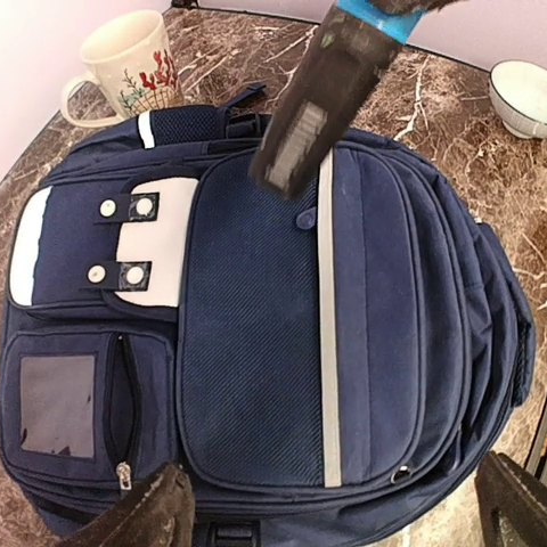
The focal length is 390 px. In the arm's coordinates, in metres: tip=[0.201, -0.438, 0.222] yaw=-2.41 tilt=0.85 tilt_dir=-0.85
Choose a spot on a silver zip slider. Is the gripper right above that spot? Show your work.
Silver zip slider: pixel (123, 467)
Spot straight below the gripper: (333, 461)
Error right in the image ~ -0.141 m
Error up in the image ~ -0.016 m
Image right, in the arm's axes = (cos(yaw), sin(yaw)) = (cos(-2.41), sin(-2.41)) = (-0.744, -0.668)
Image up, in the arm's axes = (-sin(yaw), cos(yaw)) = (0.668, -0.744)
Move = error right * image right + error up * image up = -0.141 * (-0.744, -0.668) + (-0.016) * (0.668, -0.744) = (0.094, 0.106) m
Target = tip + move = (0.201, -0.438) + (0.094, 0.106) = (0.295, -0.332) m
Length of the move = sqrt(0.094**2 + 0.106**2) = 0.142 m
Lined up (within 0.02 m)? 0.142 >= 0.02, so no
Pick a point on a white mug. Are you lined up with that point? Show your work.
White mug: pixel (125, 54)
Spot straight below the gripper: (333, 461)
Error right in the image ~ -0.186 m
Error up in the image ~ 0.315 m
Image right, in the arm's axes = (cos(yaw), sin(yaw)) = (cos(-2.41), sin(-2.41)) = (-0.744, -0.668)
Image up, in the arm's axes = (-sin(yaw), cos(yaw)) = (0.668, -0.744)
Move = error right * image right + error up * image up = -0.186 * (-0.744, -0.668) + 0.315 * (0.668, -0.744) = (0.349, -0.110) m
Target = tip + move = (0.201, -0.438) + (0.349, -0.110) = (0.550, -0.548) m
Length of the move = sqrt(0.349**2 + (-0.110)**2) = 0.366 m
Lined up (within 0.02 m)? 0.366 >= 0.02, so no
